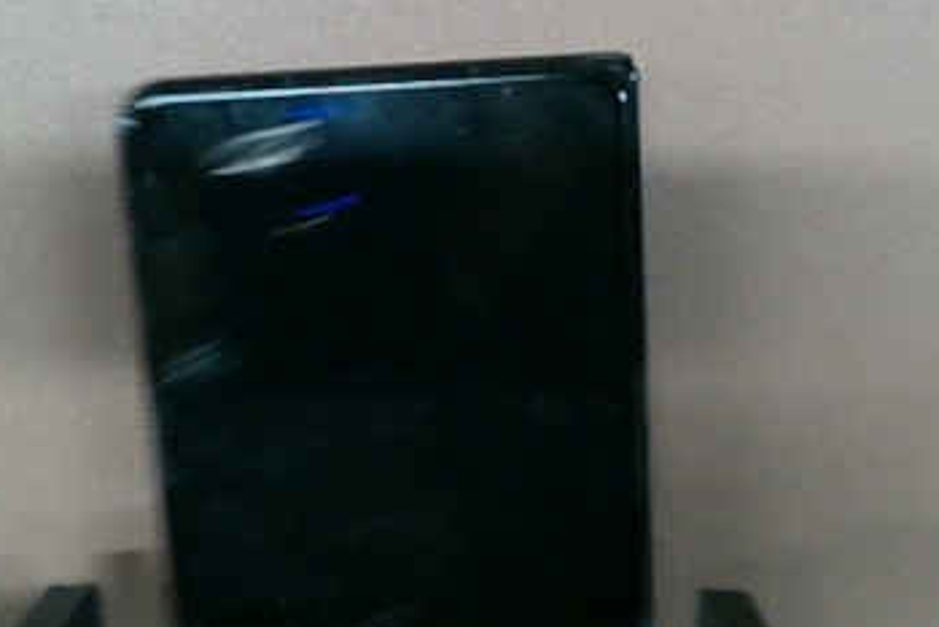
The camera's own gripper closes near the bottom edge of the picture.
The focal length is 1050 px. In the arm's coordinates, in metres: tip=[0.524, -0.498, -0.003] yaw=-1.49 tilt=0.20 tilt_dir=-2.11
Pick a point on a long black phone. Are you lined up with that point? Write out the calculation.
Long black phone: at (388, 256)
Going straight down, the gripper lands at: (400, 615)
Gap right in the image ≈ -0.001 m
Gap up in the image ≈ 0.063 m
Image right, in the arm's axes = (cos(yaw), sin(yaw)) = (cos(-1.49), sin(-1.49)) = (0.081, -0.997)
Image up, in the arm's axes = (-sin(yaw), cos(yaw)) = (0.997, 0.081)
Move = gap right · image right + gap up · image up = -0.001 · (0.081, -0.997) + 0.063 · (0.997, 0.081) = (0.063, 0.006) m
Goal = tip + move = (0.524, -0.498) + (0.063, 0.006) = (0.587, -0.492) m
Distance to move = √(0.063² + 0.006²) = 0.063 m
Lined up (within 0.02 m)? 0.063 ≥ 0.02, so no
